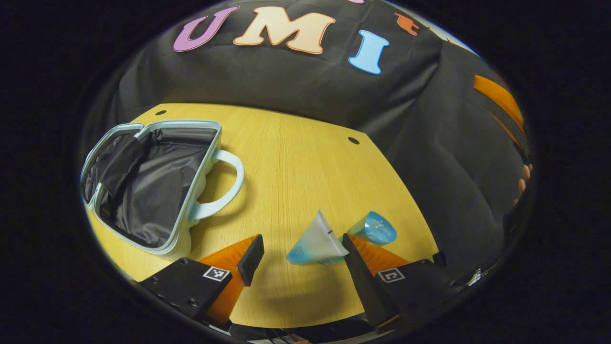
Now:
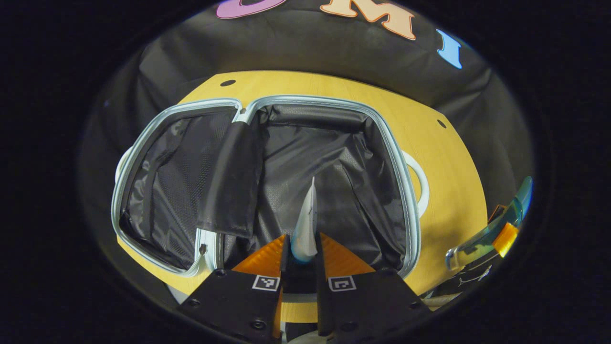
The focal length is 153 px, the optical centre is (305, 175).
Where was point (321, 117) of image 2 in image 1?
[183, 135]
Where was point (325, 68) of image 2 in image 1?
[234, 100]
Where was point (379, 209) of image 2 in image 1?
hidden
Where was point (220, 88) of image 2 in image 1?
[154, 116]
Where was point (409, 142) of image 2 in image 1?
[279, 154]
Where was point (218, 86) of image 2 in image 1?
[154, 114]
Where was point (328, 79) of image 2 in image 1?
[233, 109]
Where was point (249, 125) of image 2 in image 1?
[139, 140]
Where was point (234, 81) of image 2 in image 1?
[165, 111]
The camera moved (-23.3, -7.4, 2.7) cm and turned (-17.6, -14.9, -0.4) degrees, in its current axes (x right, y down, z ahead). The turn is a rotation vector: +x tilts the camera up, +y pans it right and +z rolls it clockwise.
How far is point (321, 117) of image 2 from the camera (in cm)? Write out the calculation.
Match in image 1: (183, 135)
Lens distortion: too large to triangulate
Depth by eye ≈ 24.4 cm
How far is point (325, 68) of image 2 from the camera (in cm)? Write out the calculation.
Match in image 1: (234, 100)
Lens distortion: too large to triangulate
Depth by eye ≈ 40.5 cm
